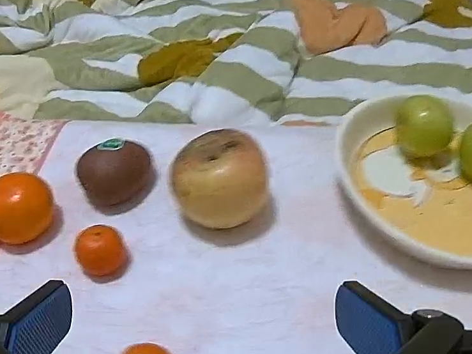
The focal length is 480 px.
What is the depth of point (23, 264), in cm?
34.2
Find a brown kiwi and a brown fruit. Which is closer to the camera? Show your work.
Brown kiwi: at (114, 172), depth ≈ 36.4 cm
Brown fruit: at (220, 175), depth ≈ 32.2 cm
Comparison: 32.2 < 36.4
Closer: brown fruit
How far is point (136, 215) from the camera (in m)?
0.372
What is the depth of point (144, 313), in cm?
30.8
